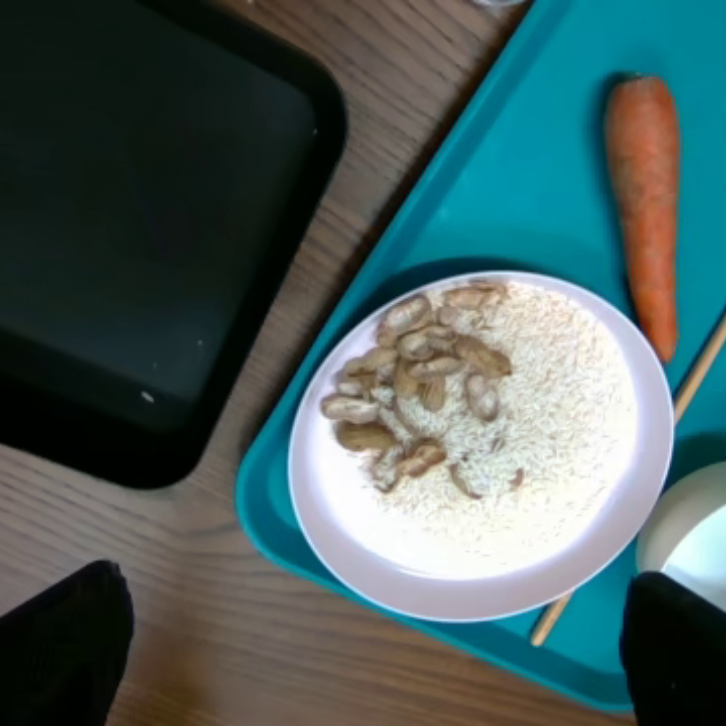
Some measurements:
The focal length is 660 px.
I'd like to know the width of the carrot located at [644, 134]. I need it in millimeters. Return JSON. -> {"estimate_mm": 23}
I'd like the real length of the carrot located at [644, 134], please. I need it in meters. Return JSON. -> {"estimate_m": 0.108}
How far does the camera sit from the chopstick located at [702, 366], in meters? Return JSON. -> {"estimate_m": 0.323}
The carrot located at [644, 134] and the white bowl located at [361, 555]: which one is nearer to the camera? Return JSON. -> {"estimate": "carrot"}
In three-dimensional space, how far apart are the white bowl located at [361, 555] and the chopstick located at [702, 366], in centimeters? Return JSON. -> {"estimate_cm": 19.4}
